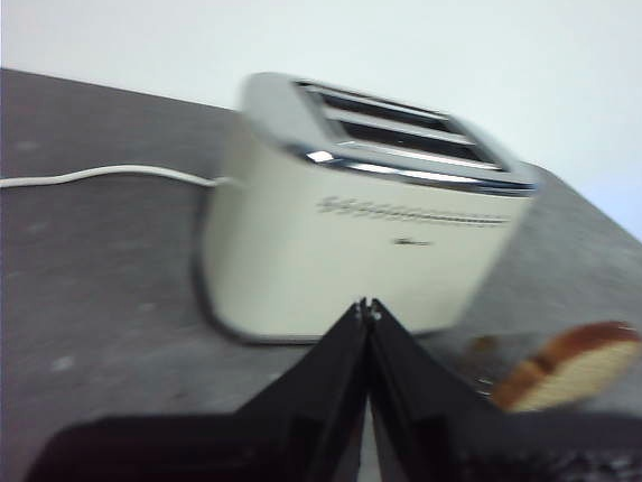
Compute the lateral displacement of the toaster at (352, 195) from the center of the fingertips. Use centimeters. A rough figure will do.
Left: 1 cm.
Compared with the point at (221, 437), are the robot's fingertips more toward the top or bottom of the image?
Top.
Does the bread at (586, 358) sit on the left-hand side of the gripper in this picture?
No.
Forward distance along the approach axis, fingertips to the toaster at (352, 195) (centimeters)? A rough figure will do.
About 21 cm.
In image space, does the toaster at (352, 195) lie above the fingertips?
Yes.
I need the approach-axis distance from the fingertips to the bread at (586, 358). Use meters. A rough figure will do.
About 0.18 m.
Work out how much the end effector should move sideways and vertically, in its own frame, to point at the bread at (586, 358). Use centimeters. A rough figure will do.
Right: 14 cm and down: 14 cm.
